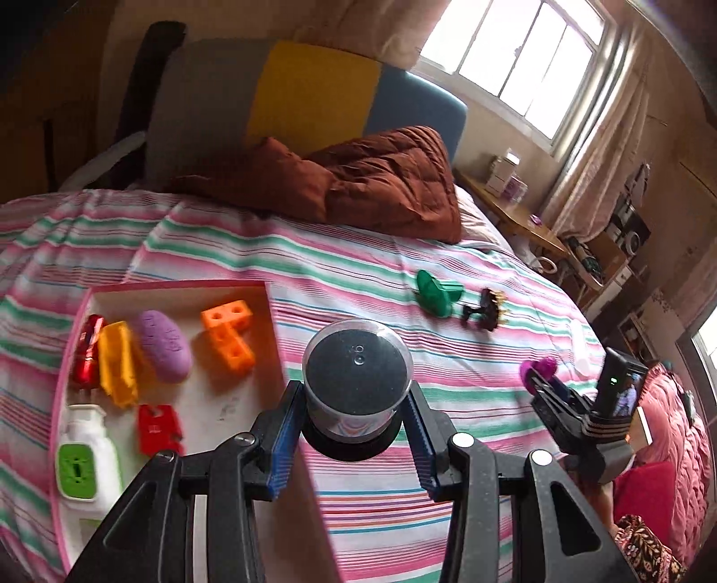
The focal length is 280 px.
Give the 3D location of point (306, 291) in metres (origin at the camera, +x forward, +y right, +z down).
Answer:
(0.296, -0.049, -0.024)

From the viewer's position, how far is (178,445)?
14.0 centimetres

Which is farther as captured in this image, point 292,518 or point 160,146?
point 160,146

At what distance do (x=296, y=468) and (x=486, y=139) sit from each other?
1528mm

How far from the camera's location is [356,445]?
11.4cm

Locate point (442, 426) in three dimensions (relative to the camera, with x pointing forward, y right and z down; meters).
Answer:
(0.084, 0.031, 0.038)

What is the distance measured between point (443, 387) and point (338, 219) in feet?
0.913

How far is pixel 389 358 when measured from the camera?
0.333ft

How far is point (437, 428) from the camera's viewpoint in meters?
0.082

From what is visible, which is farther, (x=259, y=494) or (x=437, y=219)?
(x=437, y=219)

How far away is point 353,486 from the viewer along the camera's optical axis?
0.572 ft

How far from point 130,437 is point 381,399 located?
0.611 feet

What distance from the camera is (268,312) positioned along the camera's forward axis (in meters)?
0.227

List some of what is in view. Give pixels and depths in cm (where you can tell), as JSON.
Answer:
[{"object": "pink box", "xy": [179, 287], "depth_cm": 21.1}, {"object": "striped bedspread", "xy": [448, 278]}]

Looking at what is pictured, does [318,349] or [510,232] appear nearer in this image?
[318,349]

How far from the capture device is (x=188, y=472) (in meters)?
0.062

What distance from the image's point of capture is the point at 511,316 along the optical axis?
0.427 meters

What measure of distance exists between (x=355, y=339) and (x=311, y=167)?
1.142 feet
